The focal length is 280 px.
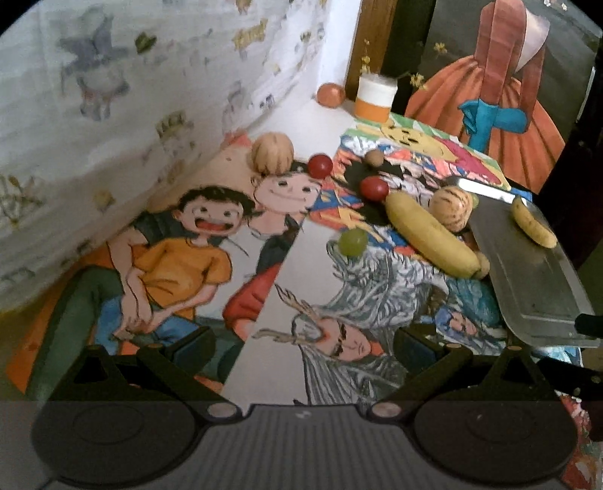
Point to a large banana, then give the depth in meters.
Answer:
(430,234), 0.246 meters

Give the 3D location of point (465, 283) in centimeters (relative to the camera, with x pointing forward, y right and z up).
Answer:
(24.7, 16.1, -2.2)

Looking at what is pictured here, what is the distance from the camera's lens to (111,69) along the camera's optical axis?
10.8 cm

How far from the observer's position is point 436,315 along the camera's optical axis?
0.687 feet

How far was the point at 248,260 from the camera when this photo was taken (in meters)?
0.22

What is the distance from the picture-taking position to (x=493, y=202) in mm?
380

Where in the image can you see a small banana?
(533,222)

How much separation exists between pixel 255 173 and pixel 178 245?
0.15m

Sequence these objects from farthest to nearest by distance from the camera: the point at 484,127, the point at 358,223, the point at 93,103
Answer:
the point at 484,127, the point at 358,223, the point at 93,103

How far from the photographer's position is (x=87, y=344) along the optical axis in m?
0.14

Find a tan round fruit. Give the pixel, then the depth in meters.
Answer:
(272, 153), 0.297 meters

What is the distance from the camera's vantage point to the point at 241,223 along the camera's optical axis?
0.25 metres

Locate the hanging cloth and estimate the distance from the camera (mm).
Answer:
(113, 94), 120 mm

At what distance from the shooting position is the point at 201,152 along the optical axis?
0.831 feet

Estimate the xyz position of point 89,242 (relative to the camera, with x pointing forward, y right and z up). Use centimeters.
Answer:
(15.9, -15.5, 1.4)

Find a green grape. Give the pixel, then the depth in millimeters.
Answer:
(352, 241), 232 millimeters

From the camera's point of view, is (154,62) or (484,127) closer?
(154,62)

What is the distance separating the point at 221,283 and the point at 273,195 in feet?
0.43

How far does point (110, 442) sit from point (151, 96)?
20.3 cm

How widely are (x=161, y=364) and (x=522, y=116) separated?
3.504 ft

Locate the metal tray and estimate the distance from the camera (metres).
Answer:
(535, 279), 0.269 metres

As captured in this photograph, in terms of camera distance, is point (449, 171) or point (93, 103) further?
point (449, 171)

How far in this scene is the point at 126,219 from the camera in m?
0.19
